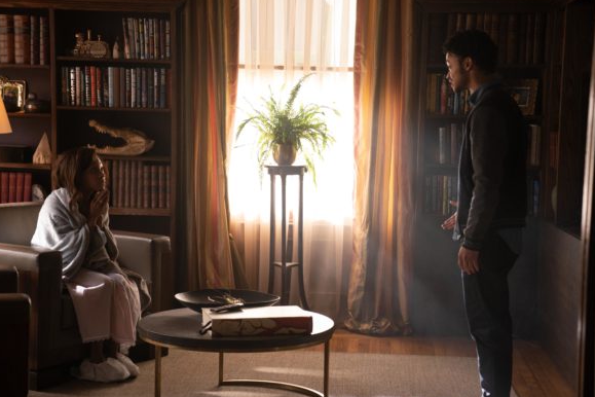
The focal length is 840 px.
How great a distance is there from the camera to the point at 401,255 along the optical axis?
4.87 m

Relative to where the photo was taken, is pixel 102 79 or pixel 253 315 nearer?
pixel 253 315

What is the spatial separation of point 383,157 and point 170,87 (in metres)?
1.31

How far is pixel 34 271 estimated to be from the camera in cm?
353

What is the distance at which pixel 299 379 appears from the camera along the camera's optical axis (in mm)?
3904

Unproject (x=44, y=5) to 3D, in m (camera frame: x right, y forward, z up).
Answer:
(-1.44, 4.81, 1.10)

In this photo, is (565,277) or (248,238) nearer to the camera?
(565,277)

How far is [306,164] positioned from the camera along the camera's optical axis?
4.89m

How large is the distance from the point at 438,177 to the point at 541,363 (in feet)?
3.88

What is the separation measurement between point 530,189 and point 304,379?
176 cm

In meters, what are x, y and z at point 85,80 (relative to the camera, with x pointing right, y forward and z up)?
(-1.23, 4.91, 0.69)

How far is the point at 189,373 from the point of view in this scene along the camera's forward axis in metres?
3.91

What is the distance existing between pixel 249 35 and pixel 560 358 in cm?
250

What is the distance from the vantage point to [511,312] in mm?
4750

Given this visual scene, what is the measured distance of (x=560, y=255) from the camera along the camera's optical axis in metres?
4.17

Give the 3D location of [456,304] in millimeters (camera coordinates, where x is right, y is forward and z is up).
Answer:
(925, 4887, -618)

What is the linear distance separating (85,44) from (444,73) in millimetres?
2084

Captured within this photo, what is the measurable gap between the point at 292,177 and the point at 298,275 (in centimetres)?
59

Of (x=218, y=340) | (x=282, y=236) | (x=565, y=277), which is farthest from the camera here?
(x=282, y=236)

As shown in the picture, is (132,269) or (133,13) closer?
(132,269)

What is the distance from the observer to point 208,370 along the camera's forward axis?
3964 mm

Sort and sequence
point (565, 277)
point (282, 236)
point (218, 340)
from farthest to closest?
point (282, 236) → point (565, 277) → point (218, 340)

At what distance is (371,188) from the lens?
4.89m
